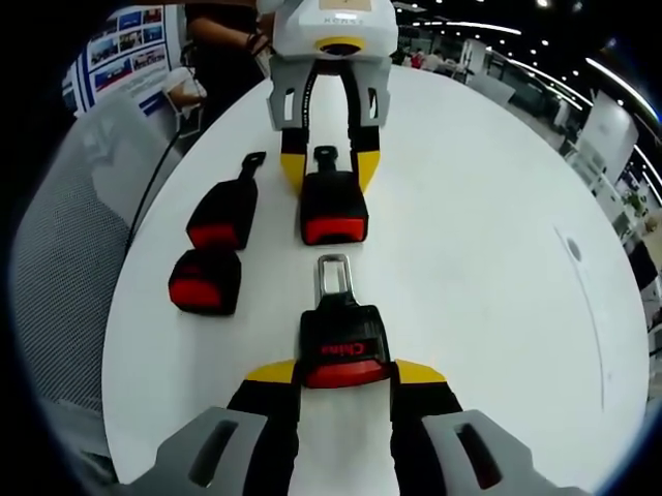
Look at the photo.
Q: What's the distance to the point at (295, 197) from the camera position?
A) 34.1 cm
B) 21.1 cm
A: B
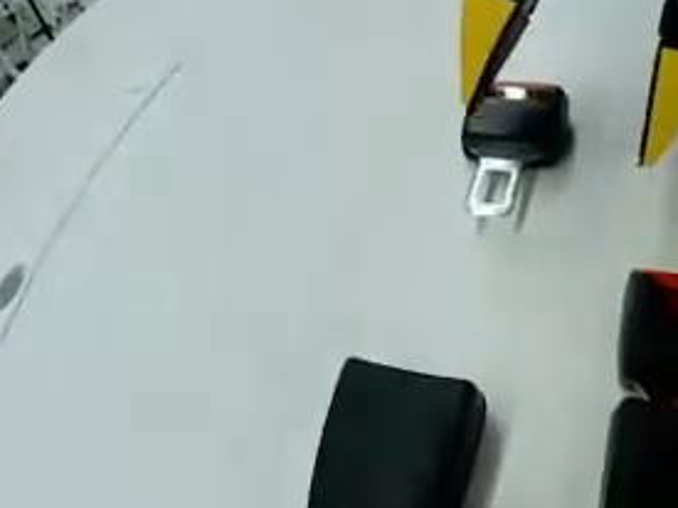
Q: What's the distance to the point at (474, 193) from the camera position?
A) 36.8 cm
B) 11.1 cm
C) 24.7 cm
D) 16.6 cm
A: C
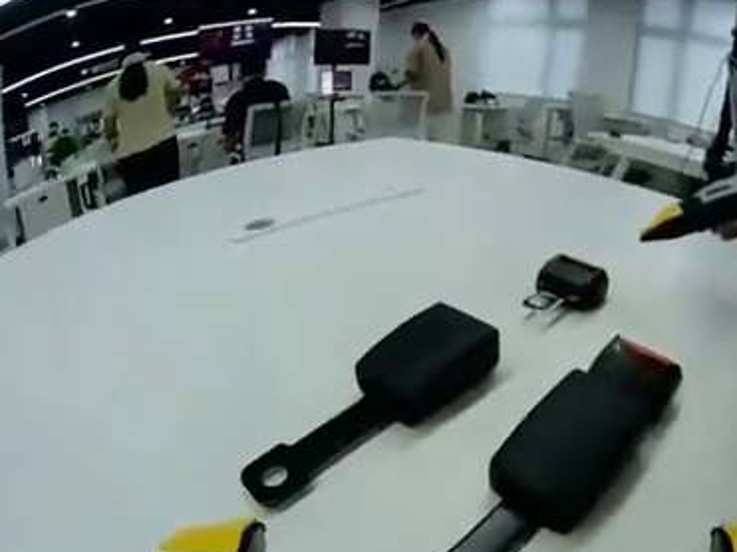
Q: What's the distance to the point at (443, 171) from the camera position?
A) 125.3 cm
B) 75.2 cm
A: B
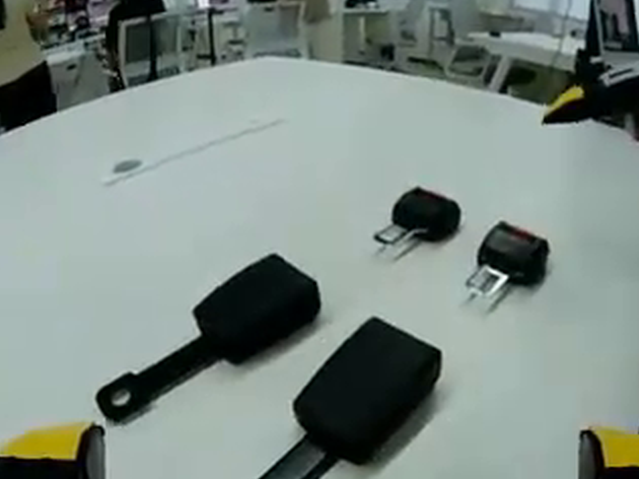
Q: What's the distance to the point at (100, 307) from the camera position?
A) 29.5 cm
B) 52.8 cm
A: A
